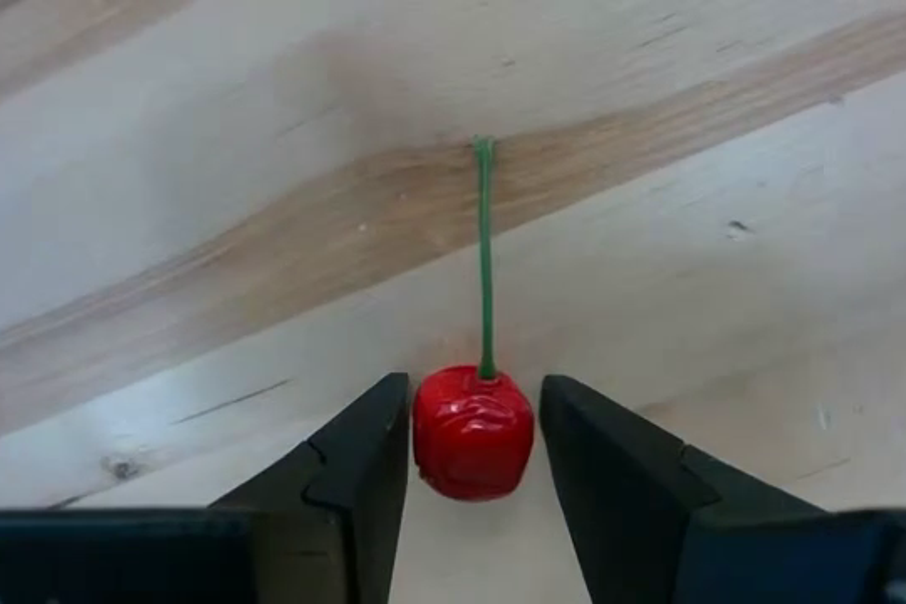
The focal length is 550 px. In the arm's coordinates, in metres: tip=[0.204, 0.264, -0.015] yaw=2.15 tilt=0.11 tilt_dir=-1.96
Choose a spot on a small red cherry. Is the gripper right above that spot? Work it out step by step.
Small red cherry: pixel (472, 438)
Going straight down, the gripper lands at: (489, 401)
Error right in the picture ≈ -0.004 m
Error up in the picture ≈ -0.001 m
Picture right, in the arm's axes = (cos(yaw), sin(yaw)) = (cos(2.15), sin(2.15)) = (-0.547, 0.837)
Picture up, in the arm's axes = (-sin(yaw), cos(yaw)) = (-0.837, -0.547)
Move = error right × picture right + error up × picture up = -0.004 × (-0.547, 0.837) + (-0.001) × (-0.837, -0.547) = (0.003, -0.003) m
New position = tip + move = (0.204, 0.264) + (0.003, -0.003) = (0.207, 0.261) m
Distance to move = √(0.003² + (-0.003)²) = 0.004 m
Lined up (within 0.02 m)? 0.004 < 0.02, so yes
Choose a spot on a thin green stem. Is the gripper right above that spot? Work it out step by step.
Thin green stem: pixel (484, 252)
Going straight down, the gripper lands at: (489, 401)
Error right in the picture ≈ -0.002 m
Error up in the picture ≈ 0.030 m
Picture right, in the arm's axes = (cos(yaw), sin(yaw)) = (cos(2.15), sin(2.15)) = (-0.547, 0.837)
Picture up, in the arm's axes = (-sin(yaw), cos(yaw)) = (-0.837, -0.547)
Move = error right × picture right + error up × picture up = -0.002 × (-0.547, 0.837) + 0.030 × (-0.837, -0.547) = (-0.024, -0.018) m
New position = tip + move = (0.204, 0.264) + (-0.024, -0.018) = (0.180, 0.246) m
Distance to move = √((-0.024)² + (-0.018)²) = 0.030 m
Lined up (within 0.02 m)? 0.030 ≥ 0.02, so no
